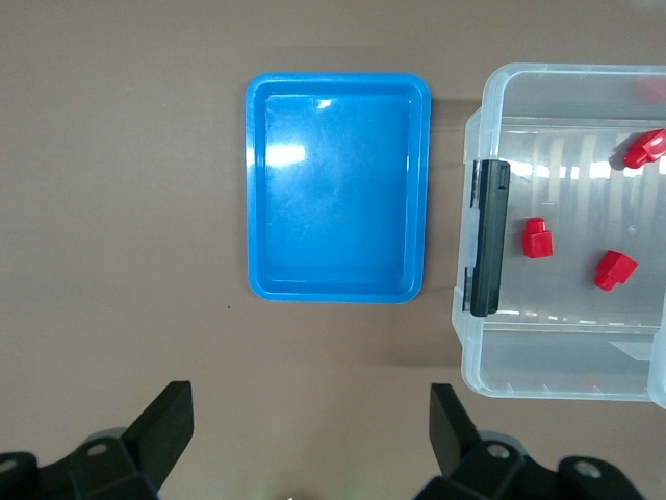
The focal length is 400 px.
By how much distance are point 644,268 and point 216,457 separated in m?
0.77

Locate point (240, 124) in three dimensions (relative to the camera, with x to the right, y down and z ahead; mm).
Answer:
(-144, -196, 607)

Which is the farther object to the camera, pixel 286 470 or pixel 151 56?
pixel 286 470

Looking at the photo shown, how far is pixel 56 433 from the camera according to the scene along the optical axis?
699 millimetres

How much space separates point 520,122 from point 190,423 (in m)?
0.60

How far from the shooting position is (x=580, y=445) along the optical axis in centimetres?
68.2

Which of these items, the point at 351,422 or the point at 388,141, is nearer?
the point at 388,141

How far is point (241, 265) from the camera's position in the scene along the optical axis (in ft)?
2.11

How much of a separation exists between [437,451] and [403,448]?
2.019 ft

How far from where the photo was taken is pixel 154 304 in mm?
656

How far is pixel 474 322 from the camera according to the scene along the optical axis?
1.571 feet

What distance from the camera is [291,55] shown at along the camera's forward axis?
590 millimetres

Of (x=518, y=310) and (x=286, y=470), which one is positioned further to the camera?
(x=286, y=470)

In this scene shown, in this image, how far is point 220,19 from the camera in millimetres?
584

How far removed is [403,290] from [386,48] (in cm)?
35.9

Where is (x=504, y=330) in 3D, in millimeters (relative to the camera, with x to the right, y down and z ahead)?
(270, 122, 646)

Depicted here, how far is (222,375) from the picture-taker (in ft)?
2.21

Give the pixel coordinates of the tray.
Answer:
(337,189)

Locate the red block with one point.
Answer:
[538,238]
